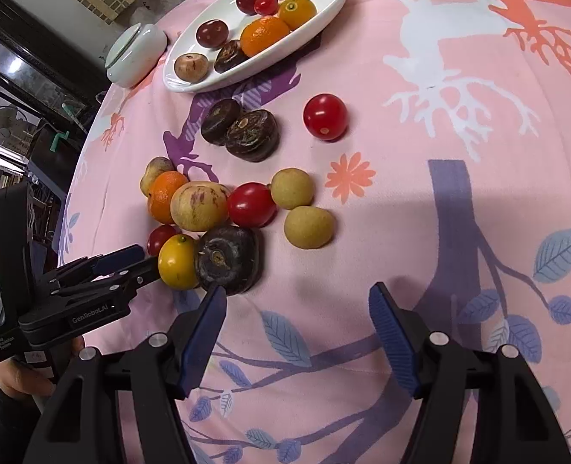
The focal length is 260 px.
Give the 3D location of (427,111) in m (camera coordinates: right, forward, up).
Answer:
(0.092, 0.139, 0.078)

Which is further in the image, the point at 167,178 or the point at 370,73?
the point at 167,178

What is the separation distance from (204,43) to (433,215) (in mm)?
311

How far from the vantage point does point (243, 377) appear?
16.3cm

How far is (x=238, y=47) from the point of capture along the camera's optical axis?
8.07 inches

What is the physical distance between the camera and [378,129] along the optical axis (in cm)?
15.5

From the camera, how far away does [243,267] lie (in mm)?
159

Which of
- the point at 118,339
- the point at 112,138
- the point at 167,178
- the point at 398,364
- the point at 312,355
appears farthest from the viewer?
the point at 112,138

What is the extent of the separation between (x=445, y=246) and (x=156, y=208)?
0.21 m

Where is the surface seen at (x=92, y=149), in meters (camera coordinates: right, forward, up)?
(-0.385, 0.398, 0.156)

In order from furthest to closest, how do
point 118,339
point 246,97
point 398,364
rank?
point 118,339
point 246,97
point 398,364

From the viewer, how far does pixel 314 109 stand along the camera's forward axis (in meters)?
0.15

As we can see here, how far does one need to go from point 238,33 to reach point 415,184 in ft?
0.95

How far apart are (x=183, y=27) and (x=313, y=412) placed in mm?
564

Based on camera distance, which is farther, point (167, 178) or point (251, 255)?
point (167, 178)

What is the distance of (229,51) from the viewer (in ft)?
0.69

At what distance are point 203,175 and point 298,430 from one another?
8.38 inches

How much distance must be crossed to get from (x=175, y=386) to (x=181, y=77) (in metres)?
0.30

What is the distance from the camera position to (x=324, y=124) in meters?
0.16

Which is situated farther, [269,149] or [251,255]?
[269,149]

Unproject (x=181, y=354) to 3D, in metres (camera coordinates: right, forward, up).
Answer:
(-0.033, 0.073, -0.039)

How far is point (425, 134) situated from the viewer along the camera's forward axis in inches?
5.43

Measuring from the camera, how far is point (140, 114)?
32.8 centimetres
